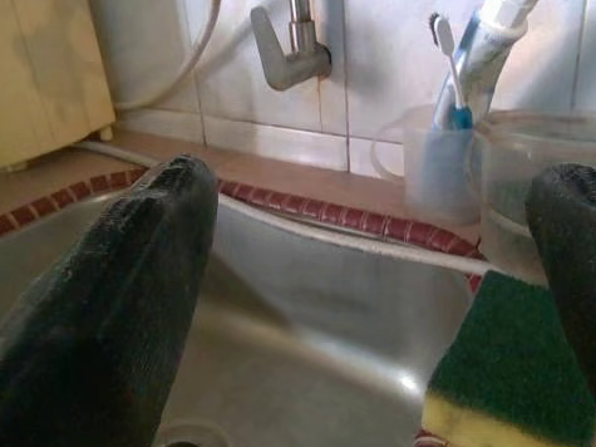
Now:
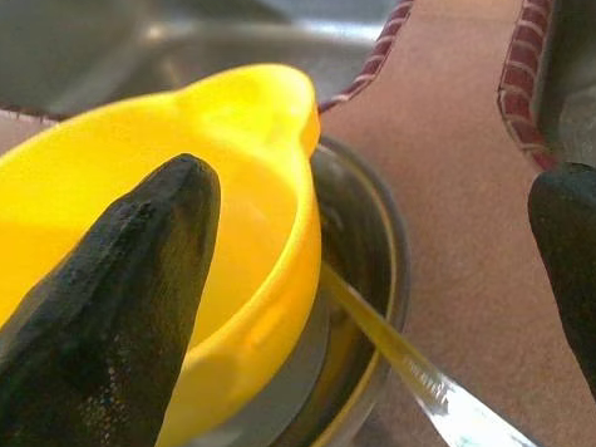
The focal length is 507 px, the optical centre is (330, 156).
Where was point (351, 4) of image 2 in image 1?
[363, 329]
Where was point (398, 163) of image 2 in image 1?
out of view
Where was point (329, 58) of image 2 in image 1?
[327, 387]
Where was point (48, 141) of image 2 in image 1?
out of view
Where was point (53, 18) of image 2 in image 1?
[13, 288]
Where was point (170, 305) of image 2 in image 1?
on the gripper
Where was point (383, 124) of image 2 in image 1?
out of view
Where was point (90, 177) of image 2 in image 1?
out of view
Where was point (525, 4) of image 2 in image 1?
out of view
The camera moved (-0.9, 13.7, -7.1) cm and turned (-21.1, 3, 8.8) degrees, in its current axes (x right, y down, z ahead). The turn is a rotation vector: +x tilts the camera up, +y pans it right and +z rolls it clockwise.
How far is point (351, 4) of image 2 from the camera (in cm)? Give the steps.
Same point in image 1: (363, 329)
Lens distortion: small
With the camera's turn undone = (363, 329) rotated by (21.1, -3, -8.8) degrees = (346, 132)
Shift in y = 132 - 4 = 128 px
Pixels from centre = 132 - 156 = -24 px
Depth = (focal length * move down - pixels from centre * move ahead) / shift = (507 * 13.7 - (-24) * (-7.1)) / 128 = (6945.9 - 170.4) / 128 = 6775.5 / 128 = 52.9 cm
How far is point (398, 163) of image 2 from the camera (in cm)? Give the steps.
Same point in image 1: out of view, so can't triangulate
Estimated depth: about 21.3 cm
